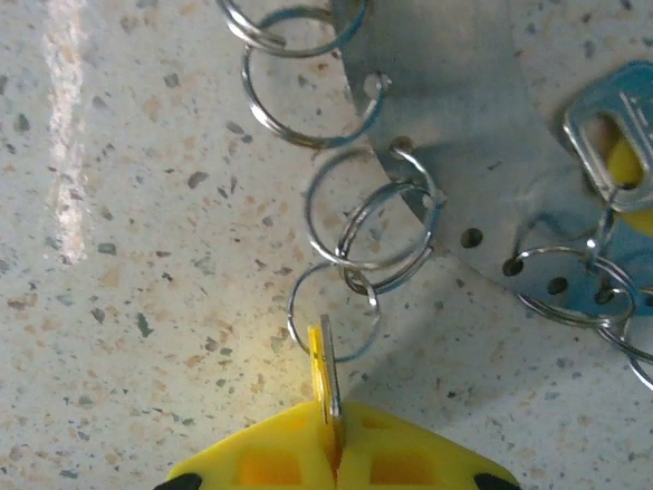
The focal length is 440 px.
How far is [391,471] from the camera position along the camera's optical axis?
0.07 meters

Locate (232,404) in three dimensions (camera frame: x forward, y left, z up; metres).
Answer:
(0.100, 0.022, -0.037)

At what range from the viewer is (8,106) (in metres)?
0.07

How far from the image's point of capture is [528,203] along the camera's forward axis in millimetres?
86

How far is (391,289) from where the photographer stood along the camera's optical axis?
0.09 meters

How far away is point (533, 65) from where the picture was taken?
0.251 feet

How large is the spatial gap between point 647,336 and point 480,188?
5.9 centimetres

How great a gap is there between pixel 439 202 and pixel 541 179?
20 millimetres

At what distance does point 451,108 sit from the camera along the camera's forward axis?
7.8cm

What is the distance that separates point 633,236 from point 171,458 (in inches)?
4.56

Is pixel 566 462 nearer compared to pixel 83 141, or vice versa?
pixel 83 141

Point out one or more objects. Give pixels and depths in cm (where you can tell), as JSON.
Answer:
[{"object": "yellow tag", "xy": [326, 376], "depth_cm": 8.3}, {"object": "metal ring plate", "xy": [458, 119]}]

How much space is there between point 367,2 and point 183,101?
0.112 feet

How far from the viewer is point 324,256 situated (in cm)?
8.7

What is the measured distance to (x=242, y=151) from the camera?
7.8cm

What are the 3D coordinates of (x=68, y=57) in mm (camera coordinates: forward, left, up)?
(70, 41, 30)

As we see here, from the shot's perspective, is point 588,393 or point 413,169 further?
point 588,393

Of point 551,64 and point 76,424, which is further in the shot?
point 76,424
